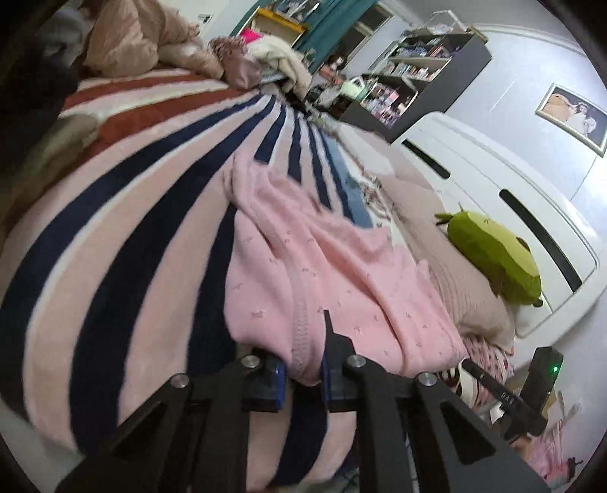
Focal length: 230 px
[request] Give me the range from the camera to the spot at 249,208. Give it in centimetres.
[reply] 22.7cm
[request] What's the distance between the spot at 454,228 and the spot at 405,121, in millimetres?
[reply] 1179mm
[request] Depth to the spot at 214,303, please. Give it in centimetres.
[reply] 15.9cm
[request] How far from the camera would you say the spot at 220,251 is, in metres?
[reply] 0.195m
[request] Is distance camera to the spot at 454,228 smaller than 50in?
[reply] yes
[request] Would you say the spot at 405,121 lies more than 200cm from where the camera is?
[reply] no
